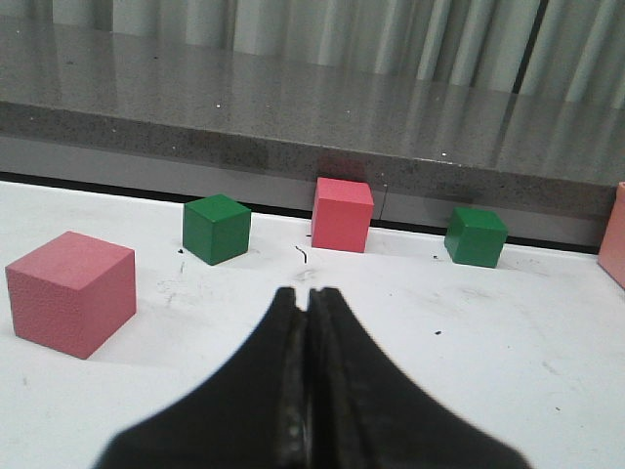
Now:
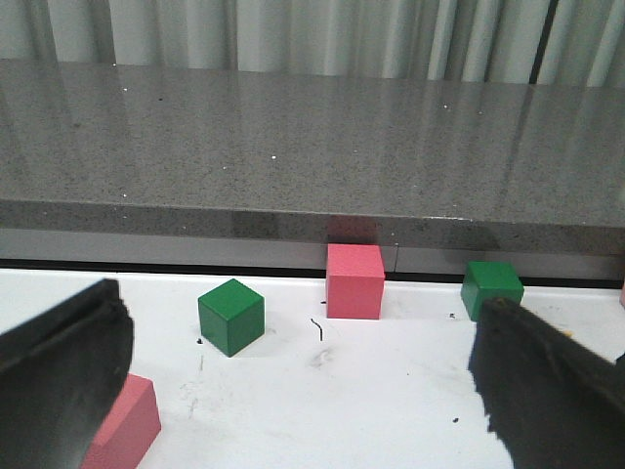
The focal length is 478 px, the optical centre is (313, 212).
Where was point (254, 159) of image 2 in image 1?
[248, 104]
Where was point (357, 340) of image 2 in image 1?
[341, 266]
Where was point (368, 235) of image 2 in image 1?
[358, 174]
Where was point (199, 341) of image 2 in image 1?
[180, 251]
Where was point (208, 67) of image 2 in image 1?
[204, 45]
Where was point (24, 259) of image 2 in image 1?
[1, 171]
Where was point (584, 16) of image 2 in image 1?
[566, 33]
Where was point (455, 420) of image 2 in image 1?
[437, 333]
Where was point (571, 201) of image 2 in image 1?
[555, 164]
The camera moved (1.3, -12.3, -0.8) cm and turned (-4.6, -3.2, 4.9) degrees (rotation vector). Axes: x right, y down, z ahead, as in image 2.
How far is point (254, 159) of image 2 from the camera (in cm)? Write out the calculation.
Match in image 1: (248, 104)
Lens distortion: small
Without the rotation = (248, 104) rotated by (4.6, 3.2, -4.9) degrees = (263, 69)
Parallax in y = 69 - 159 = -90 px
Pixels from centre = 69 - 212 = -143 px
Depth = (focal length * move down - pixels from centre * move ahead) / parallax = (478 * (-12.3) - (-143) * (-0.8)) / (-90) = (-5879.4 - 114.4) / (-90) = -5993.8 / (-90) = 66.6 cm
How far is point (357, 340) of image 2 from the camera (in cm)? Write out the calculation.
Match in image 1: (341, 266)
Lens distortion: small
Without the rotation = (341, 266) rotated by (4.6, 3.2, -4.9) degrees = (371, 224)
Parallax in y = 224 - 340 = -116 px
Pixels from centre = 224 - 212 = 12 px
Depth = (focal length * move down - pixels from centre * move ahead) / parallax = (478 * (-12.3) - 12 * (-0.8)) / (-116) = (-5879.4 - (-9.6)) / (-116) = -5869.8 / (-116) = 50.6 cm
